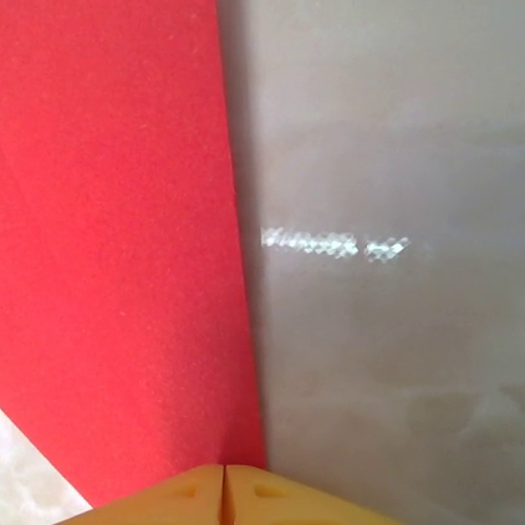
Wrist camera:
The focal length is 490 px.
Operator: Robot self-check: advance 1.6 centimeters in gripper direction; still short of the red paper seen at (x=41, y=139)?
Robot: Yes.
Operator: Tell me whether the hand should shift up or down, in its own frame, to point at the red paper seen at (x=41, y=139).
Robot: Up.
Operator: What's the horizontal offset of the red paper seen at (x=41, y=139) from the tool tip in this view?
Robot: 1.4 inches to the left.
